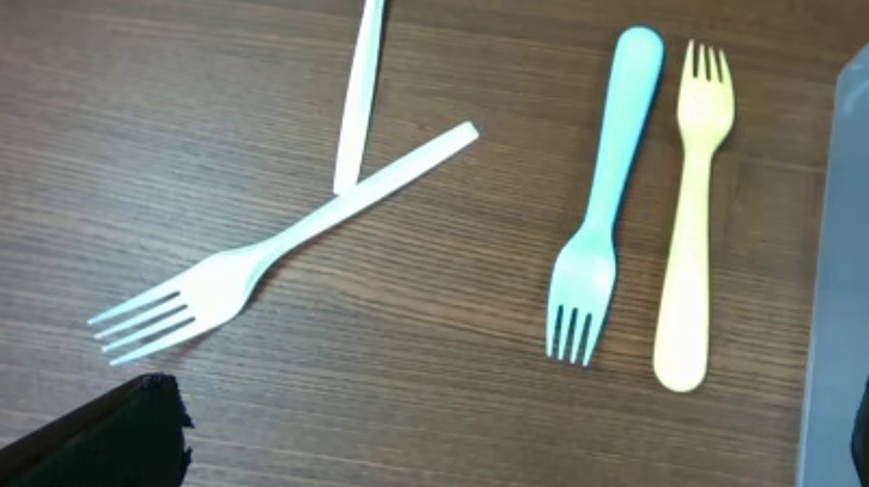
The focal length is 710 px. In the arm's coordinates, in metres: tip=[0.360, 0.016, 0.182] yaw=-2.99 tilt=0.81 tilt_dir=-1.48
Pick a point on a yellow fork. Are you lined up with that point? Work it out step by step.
Yellow fork: at (707, 85)
Where the gripper would land if it went straight down: (485, 415)
Offset right in the image ≈ 0.097 m
Offset up in the image ≈ 0.144 m
Image right, in the arm's axes = (cos(yaw), sin(yaw)) = (cos(-2.99), sin(-2.99)) = (-0.989, -0.151)
Image up, in the arm's axes = (-sin(yaw), cos(yaw)) = (0.151, -0.989)
Move = offset right × image right + offset up × image up = 0.097 × (-0.989, -0.151) + 0.144 × (0.151, -0.989) = (-0.074, -0.157) m
Goal = tip + move = (0.360, 0.016) + (-0.074, -0.157) = (0.286, -0.141) m
Distance to move = √((-0.074)² + (-0.157)²) = 0.174 m
Lined up (within 0.02 m)? 0.174 ≥ 0.02, so no
